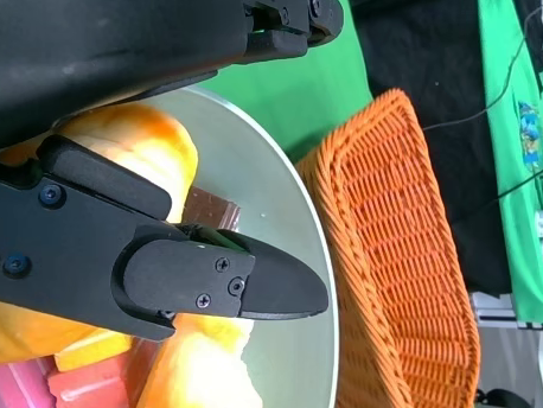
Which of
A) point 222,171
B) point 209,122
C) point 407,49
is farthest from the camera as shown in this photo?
point 407,49

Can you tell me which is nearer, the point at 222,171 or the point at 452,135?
the point at 222,171

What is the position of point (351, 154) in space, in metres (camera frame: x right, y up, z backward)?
(0.076, 0.047, -0.440)

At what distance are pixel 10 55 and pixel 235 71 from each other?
0.31 metres

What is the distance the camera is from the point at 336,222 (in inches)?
11.28

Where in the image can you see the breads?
[132,139]

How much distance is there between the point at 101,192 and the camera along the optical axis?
0.334ft

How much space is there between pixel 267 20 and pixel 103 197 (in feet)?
0.24

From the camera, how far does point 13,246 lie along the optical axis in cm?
9.0

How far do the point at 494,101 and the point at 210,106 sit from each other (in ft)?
2.43

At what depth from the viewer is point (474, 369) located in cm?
46.0

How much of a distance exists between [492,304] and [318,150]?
805 millimetres

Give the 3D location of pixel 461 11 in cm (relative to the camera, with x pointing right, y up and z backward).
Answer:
(32.3, 32.7, -77.3)

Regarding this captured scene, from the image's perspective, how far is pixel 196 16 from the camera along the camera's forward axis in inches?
3.53

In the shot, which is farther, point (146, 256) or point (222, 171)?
point (222, 171)

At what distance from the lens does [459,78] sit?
0.82m

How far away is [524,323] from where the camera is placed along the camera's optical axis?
0.95m

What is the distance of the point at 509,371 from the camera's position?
2882 mm
